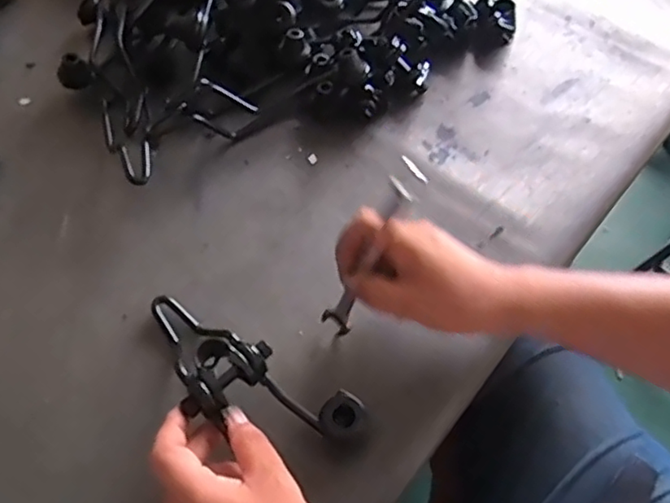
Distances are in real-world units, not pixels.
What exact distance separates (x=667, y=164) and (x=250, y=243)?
1.404m

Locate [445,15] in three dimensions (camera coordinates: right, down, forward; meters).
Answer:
(0.125, -0.266, 0.681)

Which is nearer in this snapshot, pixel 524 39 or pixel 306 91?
pixel 306 91

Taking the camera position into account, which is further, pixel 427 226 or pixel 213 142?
pixel 213 142

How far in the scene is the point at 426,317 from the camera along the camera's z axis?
17.01 inches

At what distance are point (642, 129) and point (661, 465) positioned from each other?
1.107ft

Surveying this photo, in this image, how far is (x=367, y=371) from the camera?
47.5 centimetres

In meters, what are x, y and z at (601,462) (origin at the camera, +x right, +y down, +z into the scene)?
(0.239, 0.190, 0.540)

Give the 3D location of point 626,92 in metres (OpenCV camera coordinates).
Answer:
(0.325, -0.177, 0.671)

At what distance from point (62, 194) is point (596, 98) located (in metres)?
0.566

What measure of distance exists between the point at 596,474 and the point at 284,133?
0.435 m

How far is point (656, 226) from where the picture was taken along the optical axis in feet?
4.833

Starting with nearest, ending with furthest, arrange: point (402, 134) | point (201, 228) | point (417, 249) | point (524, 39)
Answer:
point (417, 249) → point (201, 228) → point (402, 134) → point (524, 39)

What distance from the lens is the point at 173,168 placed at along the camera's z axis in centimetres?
58.8

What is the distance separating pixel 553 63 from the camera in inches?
27.17

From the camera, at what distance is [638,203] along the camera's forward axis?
1.501 meters

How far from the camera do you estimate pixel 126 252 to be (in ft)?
1.748

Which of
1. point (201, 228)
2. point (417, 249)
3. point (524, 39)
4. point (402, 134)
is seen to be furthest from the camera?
point (524, 39)

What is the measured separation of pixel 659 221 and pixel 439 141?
1.108 metres

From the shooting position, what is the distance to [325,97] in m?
0.617

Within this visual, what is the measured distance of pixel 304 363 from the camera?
475 mm

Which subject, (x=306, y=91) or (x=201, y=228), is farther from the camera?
(x=306, y=91)

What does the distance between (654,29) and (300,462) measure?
2.251ft
